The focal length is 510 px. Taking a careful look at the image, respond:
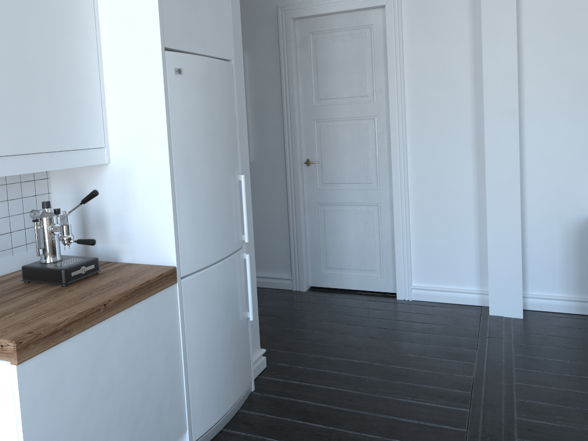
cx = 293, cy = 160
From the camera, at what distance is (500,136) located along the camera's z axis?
354cm

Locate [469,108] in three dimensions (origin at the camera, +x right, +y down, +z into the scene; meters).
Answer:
(1.32, -0.39, 3.79)

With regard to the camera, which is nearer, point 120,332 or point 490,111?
point 120,332

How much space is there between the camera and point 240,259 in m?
2.68

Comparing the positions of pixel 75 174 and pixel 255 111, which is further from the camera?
pixel 255 111

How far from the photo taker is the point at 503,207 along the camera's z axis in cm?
357

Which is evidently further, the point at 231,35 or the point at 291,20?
the point at 291,20

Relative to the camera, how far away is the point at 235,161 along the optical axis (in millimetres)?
2664

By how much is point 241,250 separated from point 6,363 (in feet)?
4.43

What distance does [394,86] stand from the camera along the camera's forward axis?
3.96 metres

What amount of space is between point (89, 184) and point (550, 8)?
126 inches

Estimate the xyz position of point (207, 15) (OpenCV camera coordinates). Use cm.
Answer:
(-42, -70, 244)

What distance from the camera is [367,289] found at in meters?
4.28

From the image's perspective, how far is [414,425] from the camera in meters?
2.41

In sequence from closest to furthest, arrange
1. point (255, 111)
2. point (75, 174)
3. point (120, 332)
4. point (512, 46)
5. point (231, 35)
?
1. point (120, 332)
2. point (75, 174)
3. point (231, 35)
4. point (512, 46)
5. point (255, 111)

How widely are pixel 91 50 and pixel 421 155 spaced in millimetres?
2620

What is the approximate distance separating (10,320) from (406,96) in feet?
10.2

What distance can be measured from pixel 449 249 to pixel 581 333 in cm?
102

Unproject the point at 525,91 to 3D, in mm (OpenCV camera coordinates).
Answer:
(1667, -494, 3637)

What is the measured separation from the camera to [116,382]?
184 centimetres

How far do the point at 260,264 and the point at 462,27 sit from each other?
262cm

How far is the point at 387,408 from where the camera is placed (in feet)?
8.41

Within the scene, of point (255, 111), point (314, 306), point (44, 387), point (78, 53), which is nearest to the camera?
point (44, 387)
